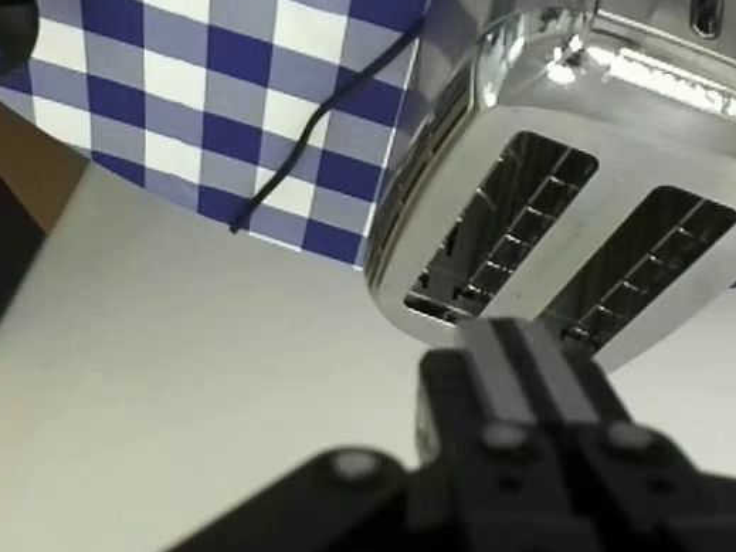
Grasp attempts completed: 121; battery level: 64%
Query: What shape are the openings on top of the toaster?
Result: Long rounded rectangles
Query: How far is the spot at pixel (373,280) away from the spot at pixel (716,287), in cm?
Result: 15.5 cm.
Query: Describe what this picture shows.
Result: A robot gripper is held above a pale surface near a shiny silver two-slot toaster, with a dark cord lying across a blue and white checkered cloth.
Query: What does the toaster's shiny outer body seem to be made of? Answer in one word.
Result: Metal
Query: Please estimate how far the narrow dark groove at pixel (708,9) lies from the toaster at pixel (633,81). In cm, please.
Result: 3.9 cm.
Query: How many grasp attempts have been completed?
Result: 121 grasp attempts
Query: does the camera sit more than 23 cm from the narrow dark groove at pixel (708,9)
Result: Yes.
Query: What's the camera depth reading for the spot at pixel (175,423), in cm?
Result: 97.9 cm.
